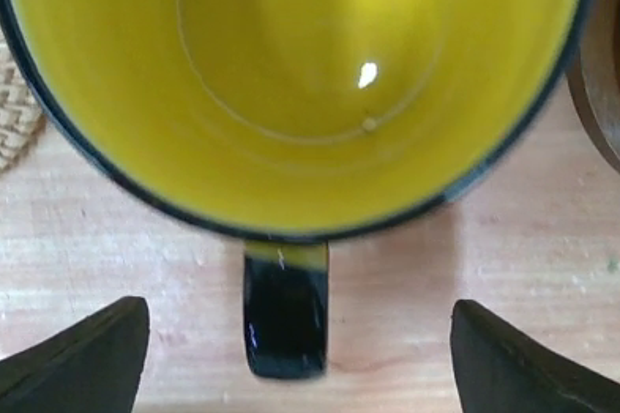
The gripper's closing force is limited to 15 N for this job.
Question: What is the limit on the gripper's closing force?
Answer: 15 N

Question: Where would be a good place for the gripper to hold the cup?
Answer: By its handle, keeping it level.

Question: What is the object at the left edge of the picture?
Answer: It is a tan woven item, only partly in view.

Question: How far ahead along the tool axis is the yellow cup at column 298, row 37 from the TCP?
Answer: Approximately 71mm.

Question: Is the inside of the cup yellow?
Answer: Yes, it is yellow.

